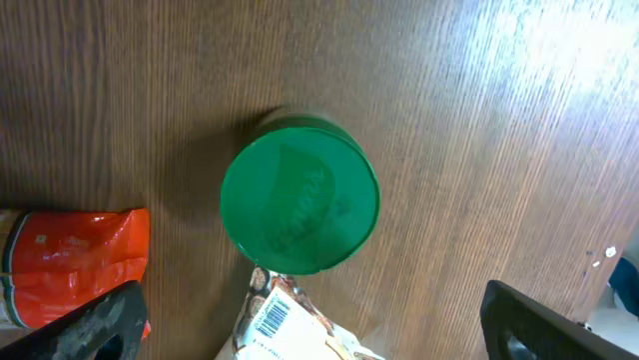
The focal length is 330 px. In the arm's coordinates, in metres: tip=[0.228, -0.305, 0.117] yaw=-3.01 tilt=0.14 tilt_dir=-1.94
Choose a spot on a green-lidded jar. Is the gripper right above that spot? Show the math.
Green-lidded jar: at (301, 198)
Going straight down, the gripper lands at: (309, 230)
Gap right in the picture ~ -0.004 m
Gap up in the picture ~ 0.015 m
Picture right, in the arm's axes = (cos(yaw), sin(yaw)) = (cos(-3.01), sin(-3.01)) = (-0.991, -0.131)
Picture up, in the arm's axes = (-sin(yaw), cos(yaw)) = (0.131, -0.991)
Move = gap right * picture right + gap up * picture up = -0.004 * (-0.991, -0.131) + 0.015 * (0.131, -0.991) = (0.006, -0.014) m
Goal = tip + move = (0.228, -0.305) + (0.006, -0.014) = (0.234, -0.319) m
Length of the move = sqrt(0.006**2 + (-0.014)**2) = 0.015 m
Lined up (within 0.02 m)? 0.015 < 0.02, so yes
